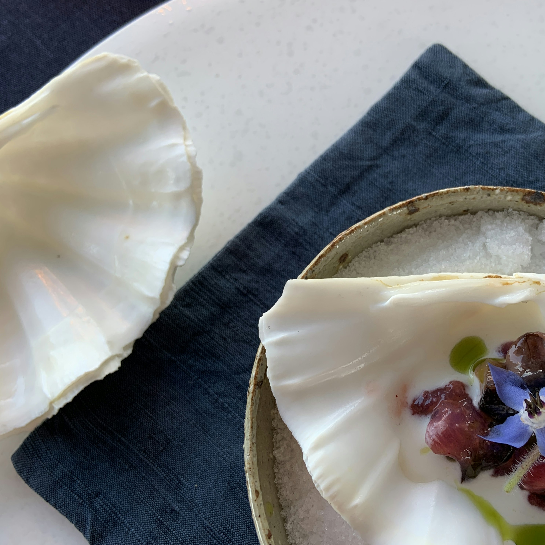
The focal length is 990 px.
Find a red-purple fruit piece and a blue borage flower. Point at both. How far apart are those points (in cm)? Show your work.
Red-purple fruit piece: at (464, 436), depth ≈ 21.9 cm
Blue borage flower: at (543, 414), depth ≈ 20.7 cm
Offset across the image ≈ 1.6 cm
Depth offset = 21.9 − 20.7 = 1.2 cm
Distance = √(offset across the image² + depth offset²) = √(1.6² + 1.2²) = 2.0 cm
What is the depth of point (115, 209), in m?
0.274
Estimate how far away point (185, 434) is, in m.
0.281
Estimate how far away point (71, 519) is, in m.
0.275
